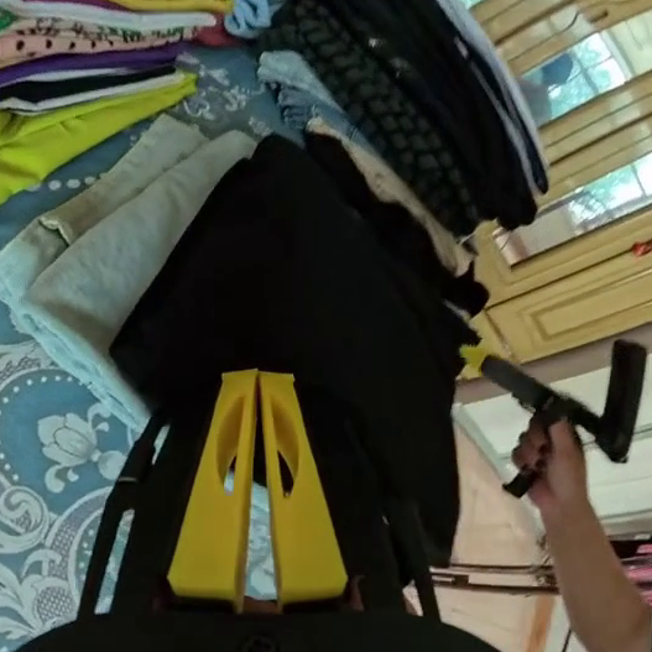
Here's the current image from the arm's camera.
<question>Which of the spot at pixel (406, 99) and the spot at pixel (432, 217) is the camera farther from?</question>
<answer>The spot at pixel (432, 217), by depth.</answer>
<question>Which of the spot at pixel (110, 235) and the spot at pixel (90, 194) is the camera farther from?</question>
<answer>The spot at pixel (90, 194), by depth.</answer>
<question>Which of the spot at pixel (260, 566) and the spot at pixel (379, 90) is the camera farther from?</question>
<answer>The spot at pixel (379, 90), by depth.</answer>
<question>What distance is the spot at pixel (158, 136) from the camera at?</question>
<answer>The spot at pixel (158, 136) sits about 392 millimeters away.</answer>
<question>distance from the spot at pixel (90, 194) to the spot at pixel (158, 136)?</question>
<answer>About 144 millimeters apart.</answer>
